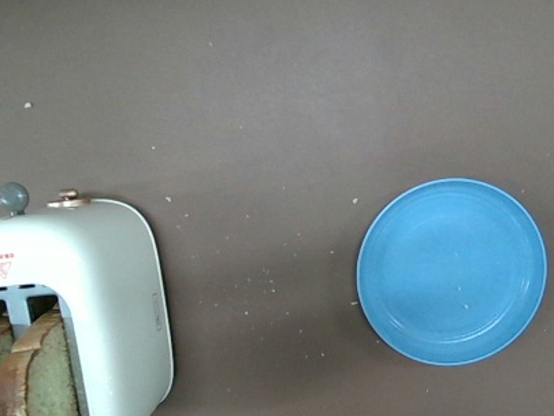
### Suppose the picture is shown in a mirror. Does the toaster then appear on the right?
yes

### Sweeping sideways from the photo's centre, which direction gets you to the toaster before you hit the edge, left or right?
left

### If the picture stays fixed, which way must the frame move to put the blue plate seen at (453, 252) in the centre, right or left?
right

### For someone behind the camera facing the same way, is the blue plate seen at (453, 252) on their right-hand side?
yes

